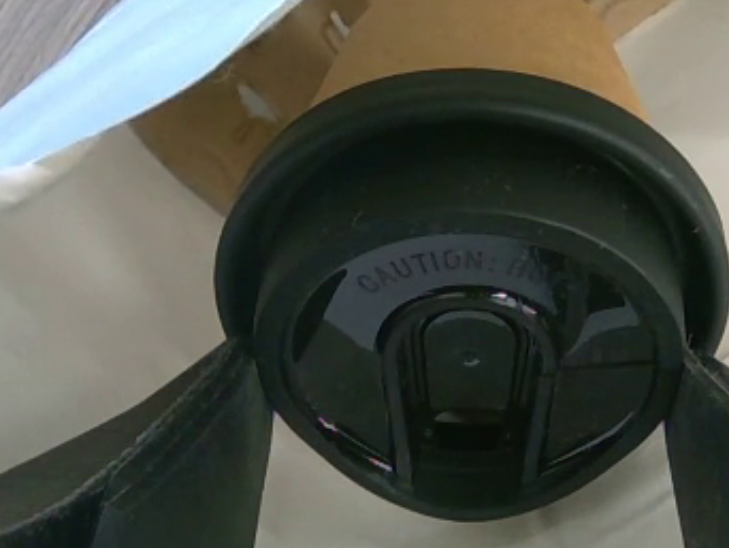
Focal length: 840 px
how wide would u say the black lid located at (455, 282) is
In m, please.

roughly 0.078 m

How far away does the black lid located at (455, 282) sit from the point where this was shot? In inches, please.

About 5.1 in from the camera.

